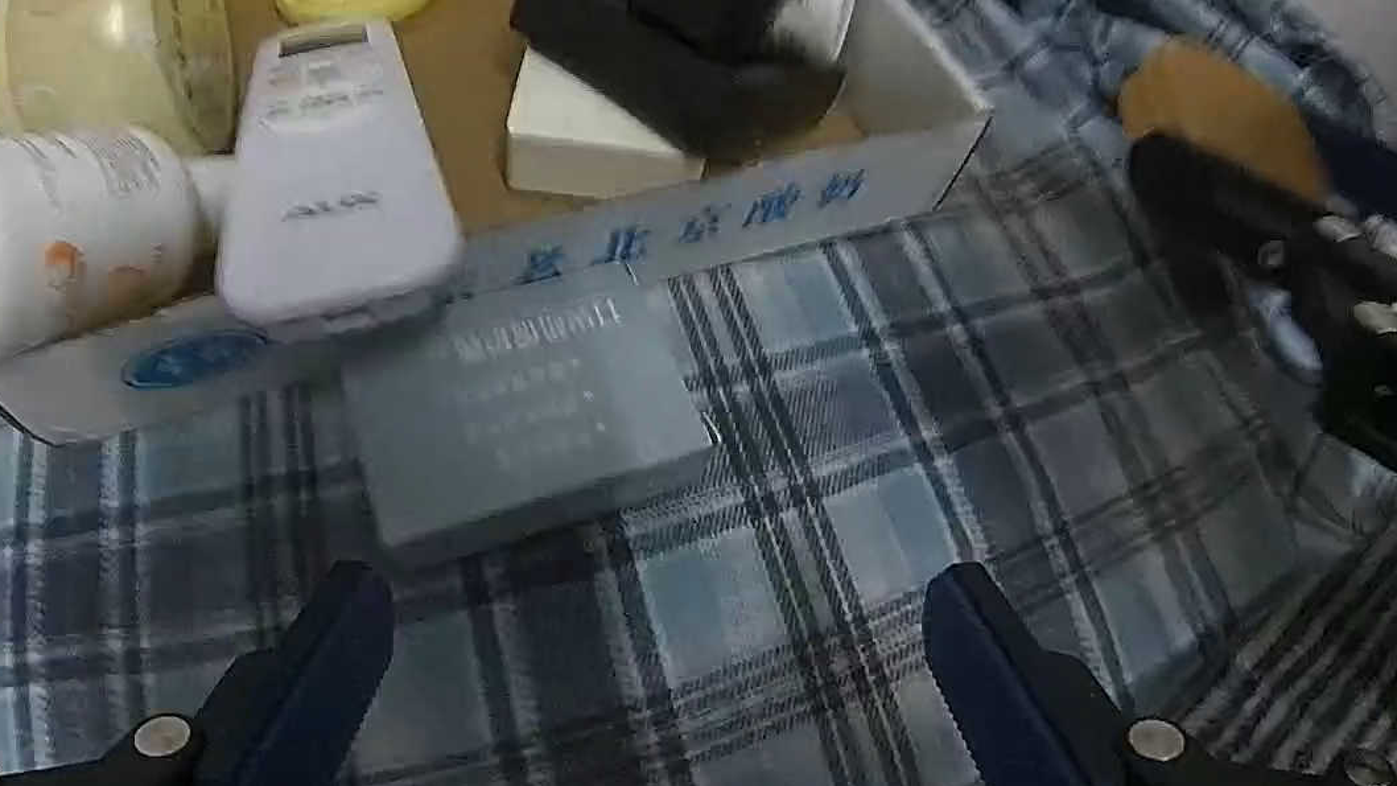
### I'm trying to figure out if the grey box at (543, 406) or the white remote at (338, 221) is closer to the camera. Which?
The white remote is closest.

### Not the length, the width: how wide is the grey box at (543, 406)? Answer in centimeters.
My estimate is 6.3 centimeters.

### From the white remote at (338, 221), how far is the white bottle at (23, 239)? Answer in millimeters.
~55 millimeters

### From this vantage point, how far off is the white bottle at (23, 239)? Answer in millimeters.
Roughly 100 millimeters.

